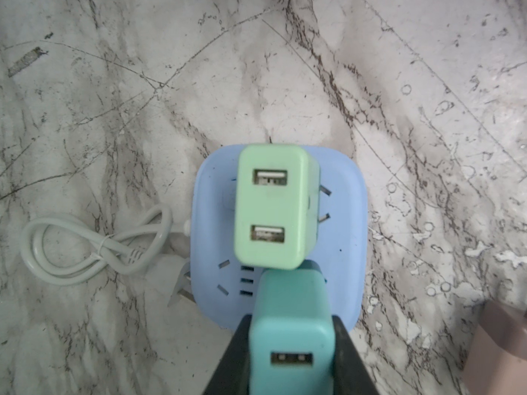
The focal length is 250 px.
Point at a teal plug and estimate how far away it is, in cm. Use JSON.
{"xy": [288, 307], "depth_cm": 7.8}
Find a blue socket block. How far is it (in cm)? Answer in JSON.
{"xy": [342, 197], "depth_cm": 12.5}
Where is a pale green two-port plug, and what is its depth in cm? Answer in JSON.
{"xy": [275, 206], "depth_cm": 8.5}
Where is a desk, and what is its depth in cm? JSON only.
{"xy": [463, 74], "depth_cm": 13.9}
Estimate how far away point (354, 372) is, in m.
0.067
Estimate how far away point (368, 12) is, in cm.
14.9
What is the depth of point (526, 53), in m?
0.132
